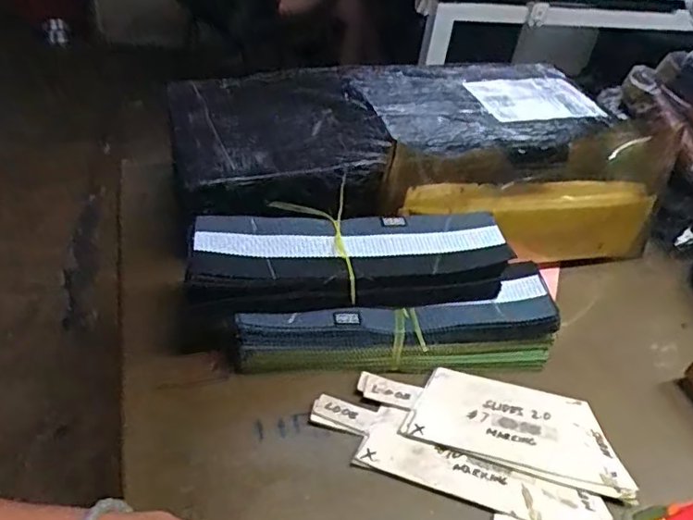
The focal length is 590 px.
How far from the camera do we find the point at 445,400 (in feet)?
1.66

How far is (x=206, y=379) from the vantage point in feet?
1.67

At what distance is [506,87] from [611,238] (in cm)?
22.0

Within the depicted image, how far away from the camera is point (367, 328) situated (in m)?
0.51

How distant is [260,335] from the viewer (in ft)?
1.62

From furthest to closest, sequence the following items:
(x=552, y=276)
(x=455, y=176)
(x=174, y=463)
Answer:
(x=552, y=276) > (x=455, y=176) > (x=174, y=463)

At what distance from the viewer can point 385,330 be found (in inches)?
19.95

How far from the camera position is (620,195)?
631 millimetres

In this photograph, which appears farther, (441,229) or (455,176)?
(455,176)

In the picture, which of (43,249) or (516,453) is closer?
(516,453)

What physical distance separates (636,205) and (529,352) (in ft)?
0.73

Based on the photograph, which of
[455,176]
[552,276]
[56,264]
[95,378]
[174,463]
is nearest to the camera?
[174,463]

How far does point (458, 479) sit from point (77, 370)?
3.868 feet

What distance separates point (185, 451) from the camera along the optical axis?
17.87 inches

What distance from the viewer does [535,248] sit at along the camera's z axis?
0.64 meters

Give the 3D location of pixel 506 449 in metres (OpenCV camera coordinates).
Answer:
(0.132, 0.156, 0.483)

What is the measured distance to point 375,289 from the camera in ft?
1.61

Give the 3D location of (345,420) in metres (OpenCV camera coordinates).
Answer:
(-0.001, 0.133, 0.486)

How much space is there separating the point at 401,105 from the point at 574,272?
28.0 centimetres

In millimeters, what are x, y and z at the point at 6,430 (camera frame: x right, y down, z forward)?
(-697, 350, 1201)

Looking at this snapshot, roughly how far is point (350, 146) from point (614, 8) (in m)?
1.23

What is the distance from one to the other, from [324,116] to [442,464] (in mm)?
379

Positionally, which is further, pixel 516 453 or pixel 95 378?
pixel 95 378
